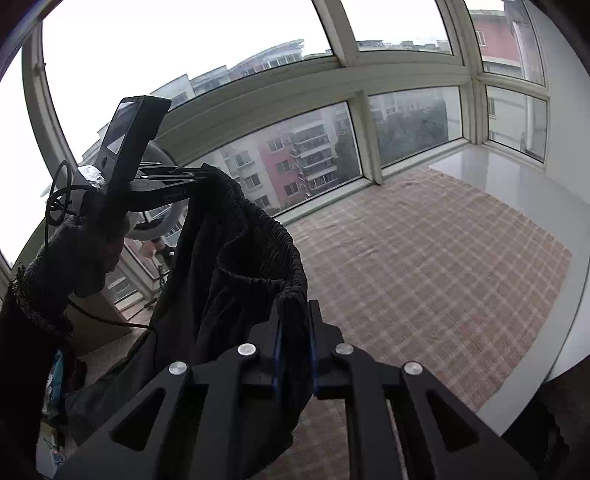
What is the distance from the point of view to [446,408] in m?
0.045

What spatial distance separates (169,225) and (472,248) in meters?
0.731

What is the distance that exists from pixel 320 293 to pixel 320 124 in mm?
515

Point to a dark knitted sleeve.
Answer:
(37, 295)

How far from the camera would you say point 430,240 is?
0.491m

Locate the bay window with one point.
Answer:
[295, 155]

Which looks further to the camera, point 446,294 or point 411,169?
point 411,169

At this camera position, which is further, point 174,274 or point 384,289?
point 384,289

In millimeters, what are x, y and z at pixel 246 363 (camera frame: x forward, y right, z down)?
(73, -17, 42)

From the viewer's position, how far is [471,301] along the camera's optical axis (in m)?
0.338

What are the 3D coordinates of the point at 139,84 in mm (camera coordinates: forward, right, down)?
(399, -441, -465)

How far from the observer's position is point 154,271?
2.346 feet

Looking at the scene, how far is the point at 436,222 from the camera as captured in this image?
52.5 centimetres

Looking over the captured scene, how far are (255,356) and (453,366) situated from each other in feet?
1.241

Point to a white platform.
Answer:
(516, 177)

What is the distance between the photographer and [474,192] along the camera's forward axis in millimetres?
554

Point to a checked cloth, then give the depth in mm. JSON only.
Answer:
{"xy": [435, 259], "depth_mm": 446}

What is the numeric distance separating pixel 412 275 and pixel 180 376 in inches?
18.94

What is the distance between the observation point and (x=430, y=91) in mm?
648

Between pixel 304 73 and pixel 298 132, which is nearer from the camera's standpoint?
pixel 304 73

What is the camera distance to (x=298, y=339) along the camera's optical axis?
0.104 m
